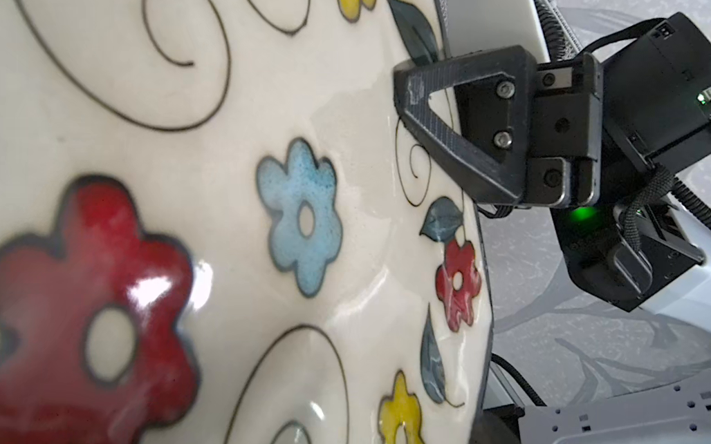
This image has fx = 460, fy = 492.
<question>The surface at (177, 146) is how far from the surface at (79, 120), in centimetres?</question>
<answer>1.8 centimeters</answer>
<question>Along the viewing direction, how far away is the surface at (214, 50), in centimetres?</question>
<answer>7.7 centimeters</answer>
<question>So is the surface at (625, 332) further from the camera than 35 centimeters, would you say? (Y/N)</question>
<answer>Y</answer>
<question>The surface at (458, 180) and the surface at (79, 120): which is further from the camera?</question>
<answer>the surface at (458, 180)</answer>
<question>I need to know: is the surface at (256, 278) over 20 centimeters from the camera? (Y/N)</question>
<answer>N</answer>
